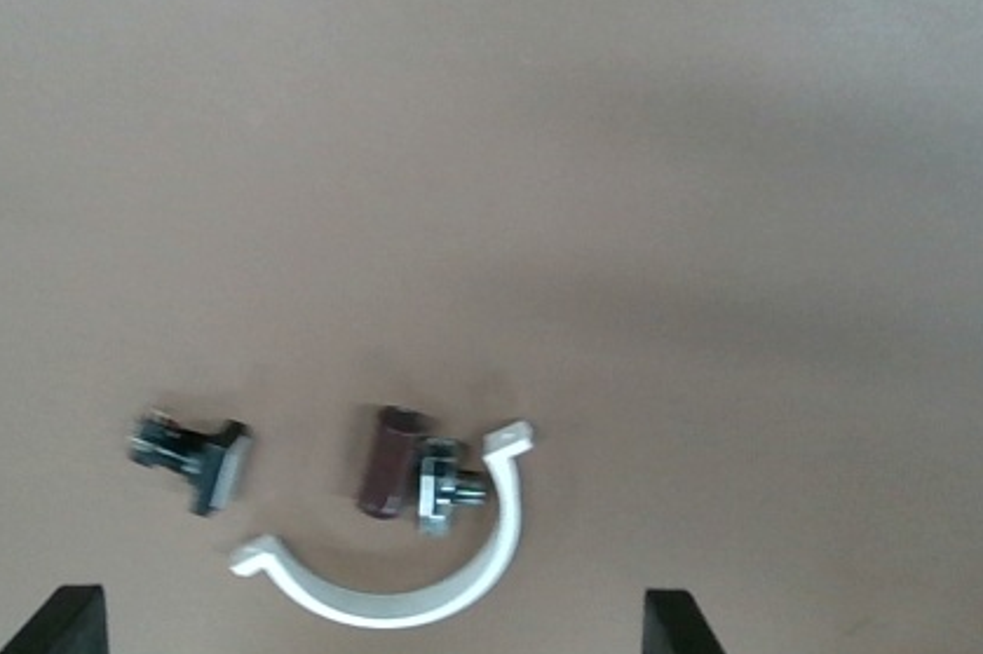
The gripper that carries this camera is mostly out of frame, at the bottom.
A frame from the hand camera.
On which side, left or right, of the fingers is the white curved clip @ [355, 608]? Left
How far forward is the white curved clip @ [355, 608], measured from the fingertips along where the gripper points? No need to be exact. 40 centimeters
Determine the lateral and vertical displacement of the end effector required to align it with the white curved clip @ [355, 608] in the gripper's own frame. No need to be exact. Left 4 centimeters and down 17 centimeters
